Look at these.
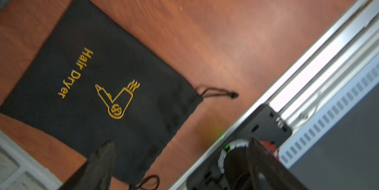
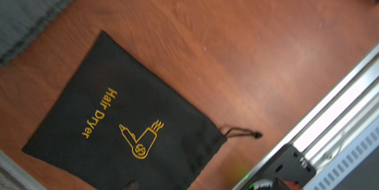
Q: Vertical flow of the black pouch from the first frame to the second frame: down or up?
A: down
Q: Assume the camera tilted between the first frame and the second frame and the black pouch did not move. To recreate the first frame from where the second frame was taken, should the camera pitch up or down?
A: down
